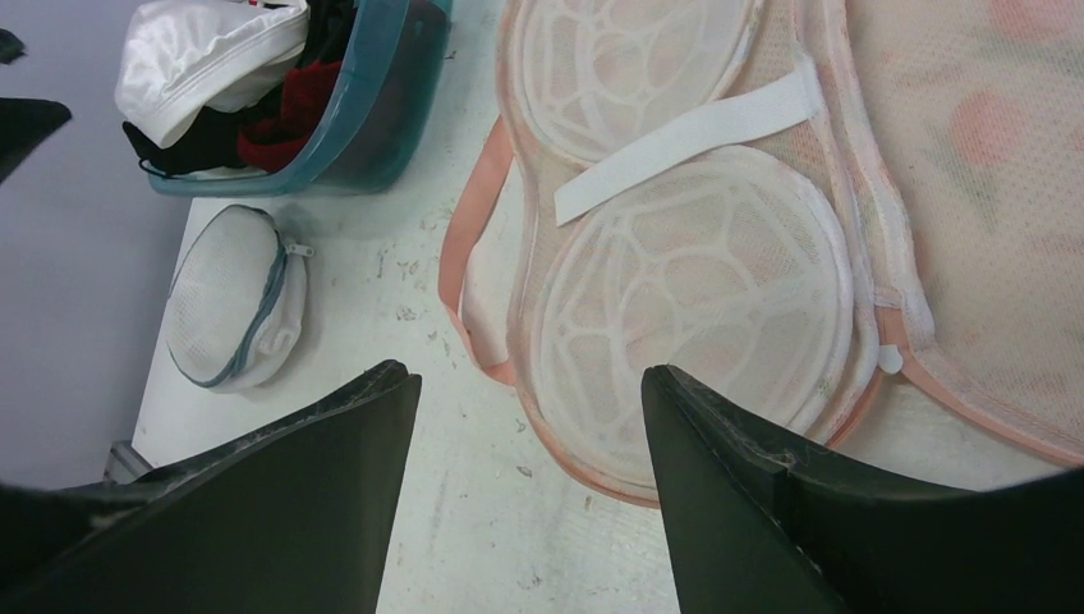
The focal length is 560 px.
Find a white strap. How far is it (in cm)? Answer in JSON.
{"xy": [735, 120], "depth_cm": 23.7}
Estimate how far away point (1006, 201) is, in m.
0.191
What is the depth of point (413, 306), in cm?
38.1
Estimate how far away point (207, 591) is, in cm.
6.1
